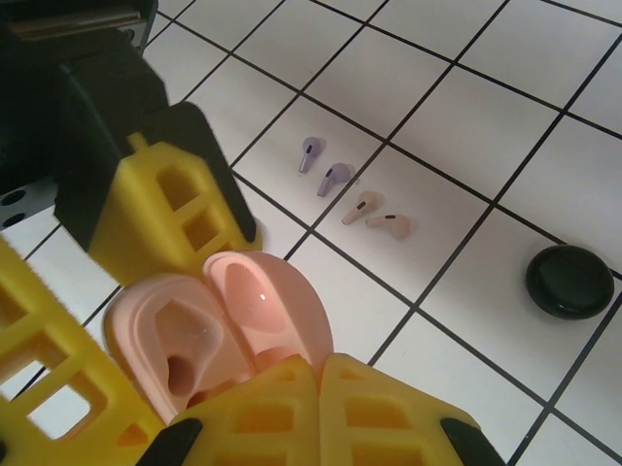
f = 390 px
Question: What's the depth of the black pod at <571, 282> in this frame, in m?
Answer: 0.241 m

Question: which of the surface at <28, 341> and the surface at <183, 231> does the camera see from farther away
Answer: the surface at <183, 231>

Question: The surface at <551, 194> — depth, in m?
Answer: 0.283 m

